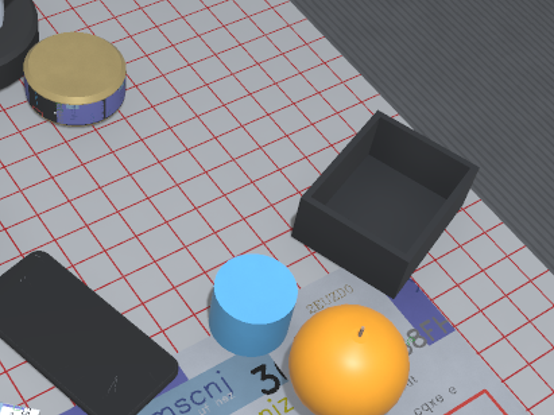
Depth estimate for the cylinder located at 252,305, please. Measure in cm.
Answer: 74.8 centimetres
Tell me how far into the scene the phone located at 76,340 sits, measured from the camera. Measure in cm.
Answer: 75.4 centimetres
How far is the spot at pixel 450,376 from me, looking through this camera, in cm?
Answer: 78.8 centimetres
Which is farther away in this picture, the spot at pixel 58,348 or the spot at pixel 95,112?
Answer: The spot at pixel 95,112
